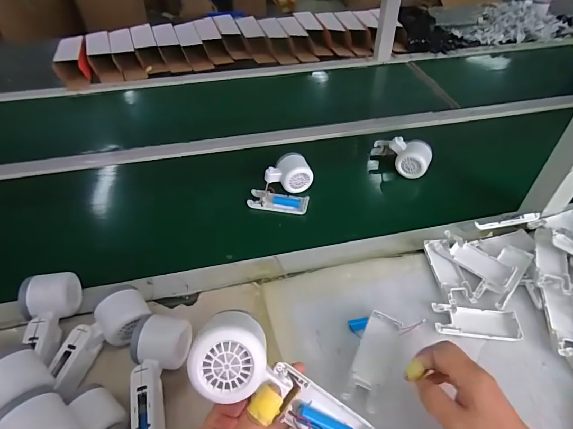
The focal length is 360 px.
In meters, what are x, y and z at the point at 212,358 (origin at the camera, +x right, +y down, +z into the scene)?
(-0.055, 0.106, 0.267)

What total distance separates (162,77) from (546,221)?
3.062ft

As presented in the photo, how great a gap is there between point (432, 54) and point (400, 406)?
0.969 meters

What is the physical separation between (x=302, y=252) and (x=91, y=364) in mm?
312

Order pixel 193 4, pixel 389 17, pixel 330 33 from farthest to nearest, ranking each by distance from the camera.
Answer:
pixel 193 4 → pixel 330 33 → pixel 389 17

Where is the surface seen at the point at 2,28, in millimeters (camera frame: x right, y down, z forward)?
(-1465, -963, 1869)

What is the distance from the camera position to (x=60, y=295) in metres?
0.449

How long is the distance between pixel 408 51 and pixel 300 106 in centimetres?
34.4

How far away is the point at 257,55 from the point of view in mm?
1019

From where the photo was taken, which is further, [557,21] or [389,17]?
[557,21]

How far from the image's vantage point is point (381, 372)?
1.344ft

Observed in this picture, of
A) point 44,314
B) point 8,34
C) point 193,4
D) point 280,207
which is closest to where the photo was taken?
point 44,314

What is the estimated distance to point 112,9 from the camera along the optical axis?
2.056m

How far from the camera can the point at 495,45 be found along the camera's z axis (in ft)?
3.488

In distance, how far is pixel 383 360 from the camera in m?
0.415

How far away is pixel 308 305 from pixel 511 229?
0.354 m

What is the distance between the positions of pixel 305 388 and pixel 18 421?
0.243 m

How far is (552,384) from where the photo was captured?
41.5 centimetres

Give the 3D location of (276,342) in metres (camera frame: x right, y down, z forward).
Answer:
(-0.013, 0.162, 0.459)

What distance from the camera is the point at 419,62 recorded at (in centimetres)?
105.9

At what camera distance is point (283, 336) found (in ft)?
1.515

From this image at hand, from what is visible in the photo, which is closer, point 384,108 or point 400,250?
point 400,250

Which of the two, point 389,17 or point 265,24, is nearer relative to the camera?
point 389,17
